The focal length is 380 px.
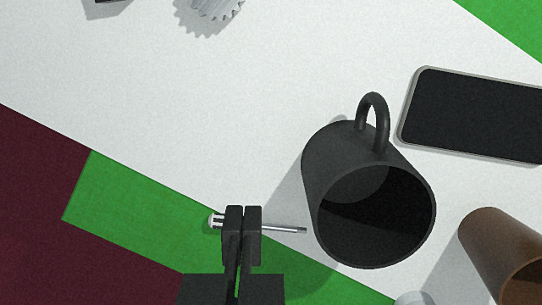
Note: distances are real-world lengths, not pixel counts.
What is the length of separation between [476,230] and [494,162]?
0.069 m

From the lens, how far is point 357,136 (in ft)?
0.997

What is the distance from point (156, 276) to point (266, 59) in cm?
100.6

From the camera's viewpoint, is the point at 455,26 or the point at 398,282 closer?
the point at 455,26

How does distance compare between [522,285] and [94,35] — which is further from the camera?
[522,285]

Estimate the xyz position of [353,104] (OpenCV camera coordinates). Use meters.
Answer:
(0.076, -0.044, 0.346)

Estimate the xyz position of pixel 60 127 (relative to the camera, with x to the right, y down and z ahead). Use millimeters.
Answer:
(-195, -23, 350)

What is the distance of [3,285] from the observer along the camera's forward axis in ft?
3.801

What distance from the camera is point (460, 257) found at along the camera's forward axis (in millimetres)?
407

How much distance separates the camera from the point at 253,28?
0.321 meters

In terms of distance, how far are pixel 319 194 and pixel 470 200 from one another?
20.6 cm

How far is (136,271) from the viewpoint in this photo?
114.7cm

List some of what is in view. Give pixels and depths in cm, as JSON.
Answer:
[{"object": "phone", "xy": [473, 115], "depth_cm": 34.3}, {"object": "cup", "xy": [504, 255], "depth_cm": 31.6}, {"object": "mug", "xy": [365, 198], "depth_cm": 37.5}, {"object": "screwdriver", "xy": [218, 219], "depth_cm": 37.0}]

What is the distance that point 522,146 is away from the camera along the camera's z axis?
0.354 m

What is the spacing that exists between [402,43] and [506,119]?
0.395 feet

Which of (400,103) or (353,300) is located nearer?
(400,103)

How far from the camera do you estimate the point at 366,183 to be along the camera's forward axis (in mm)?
370

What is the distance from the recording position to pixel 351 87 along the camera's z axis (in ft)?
1.116
